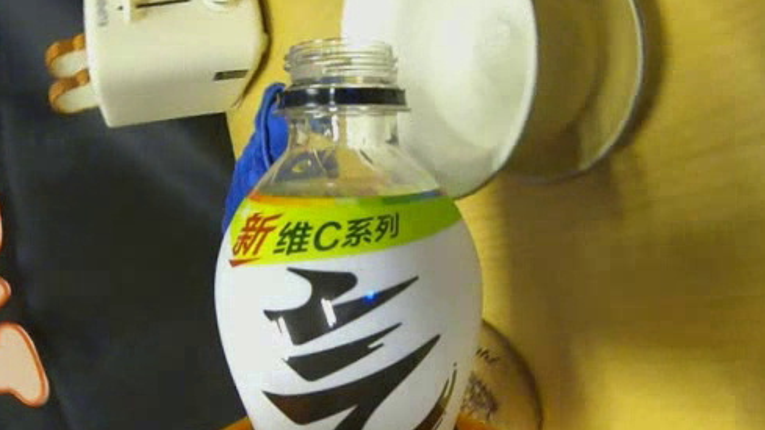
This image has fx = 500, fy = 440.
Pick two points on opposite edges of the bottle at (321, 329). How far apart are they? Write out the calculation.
Real size ~ 4.9 cm
Edge pixels: (219, 329), (477, 329)
Size in the image = 477 - 219 = 258 px
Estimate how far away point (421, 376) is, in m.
0.087
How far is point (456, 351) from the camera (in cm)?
9.1
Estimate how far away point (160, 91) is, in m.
0.437
